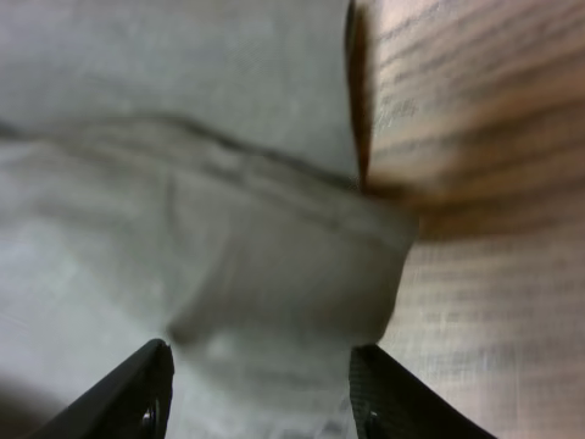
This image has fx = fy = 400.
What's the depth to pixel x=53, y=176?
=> 0.136 m
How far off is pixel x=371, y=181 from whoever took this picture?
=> 0.117 m
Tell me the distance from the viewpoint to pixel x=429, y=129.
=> 0.107 m
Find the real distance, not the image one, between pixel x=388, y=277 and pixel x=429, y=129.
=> 0.045 m
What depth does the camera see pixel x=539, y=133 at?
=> 0.100 m
